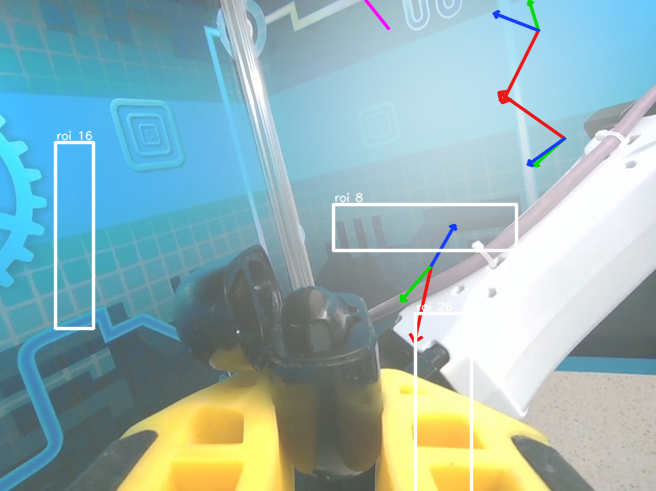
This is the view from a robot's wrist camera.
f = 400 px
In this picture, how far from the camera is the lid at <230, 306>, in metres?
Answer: 0.079 m
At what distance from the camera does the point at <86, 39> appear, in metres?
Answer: 0.583 m
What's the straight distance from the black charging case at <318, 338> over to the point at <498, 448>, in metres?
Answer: 0.034 m
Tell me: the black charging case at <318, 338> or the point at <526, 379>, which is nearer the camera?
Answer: The black charging case at <318, 338>
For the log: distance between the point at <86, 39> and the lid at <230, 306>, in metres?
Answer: 0.684 m
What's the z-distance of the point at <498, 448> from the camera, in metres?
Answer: 0.061 m
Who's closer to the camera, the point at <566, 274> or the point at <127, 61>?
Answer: The point at <566, 274>
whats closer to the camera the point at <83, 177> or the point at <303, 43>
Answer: The point at <83, 177>
